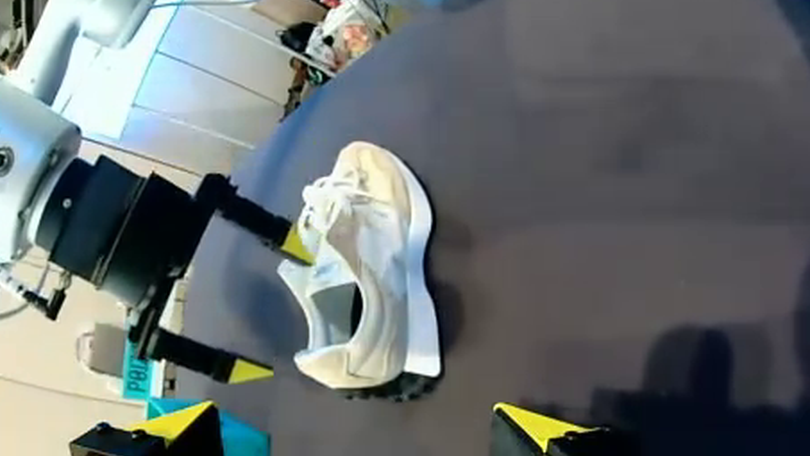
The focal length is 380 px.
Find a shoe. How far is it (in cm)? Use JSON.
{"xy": [365, 219], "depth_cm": 33.1}
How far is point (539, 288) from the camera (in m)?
0.28
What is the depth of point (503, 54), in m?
0.35
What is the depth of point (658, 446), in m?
0.17
